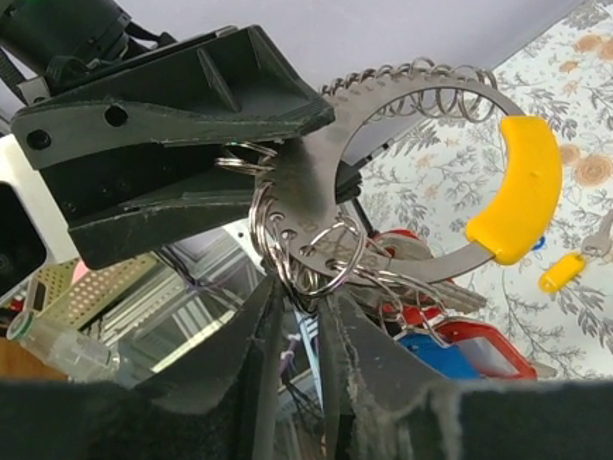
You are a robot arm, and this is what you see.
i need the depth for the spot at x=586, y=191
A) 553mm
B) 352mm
A) 553mm
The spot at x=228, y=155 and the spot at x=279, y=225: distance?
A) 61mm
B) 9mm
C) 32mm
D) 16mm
A) 61mm
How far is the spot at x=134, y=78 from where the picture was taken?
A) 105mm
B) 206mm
B) 206mm
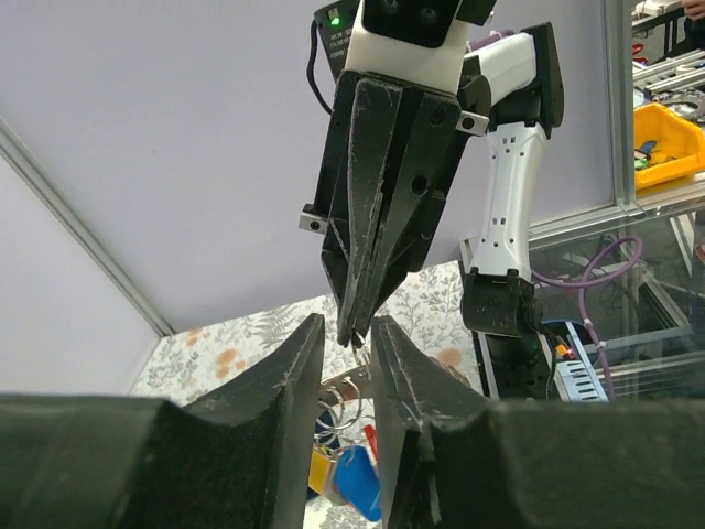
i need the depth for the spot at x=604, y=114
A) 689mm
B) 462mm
A) 689mm
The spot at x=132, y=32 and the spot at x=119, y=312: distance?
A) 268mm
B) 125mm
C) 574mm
C) 574mm
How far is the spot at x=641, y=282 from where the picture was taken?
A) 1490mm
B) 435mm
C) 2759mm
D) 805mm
D) 805mm
